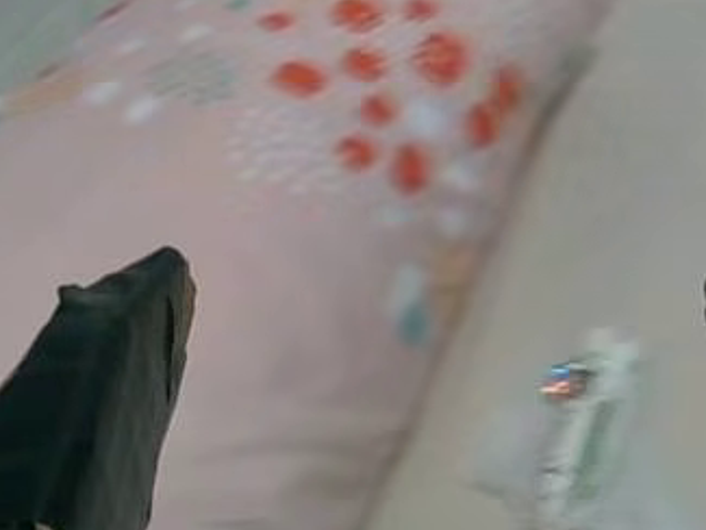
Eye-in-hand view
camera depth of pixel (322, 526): 0.399 m
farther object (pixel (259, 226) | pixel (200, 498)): pixel (259, 226)
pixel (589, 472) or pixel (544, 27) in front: pixel (589, 472)
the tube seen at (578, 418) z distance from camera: 0.494 m
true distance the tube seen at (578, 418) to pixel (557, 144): 0.262 m
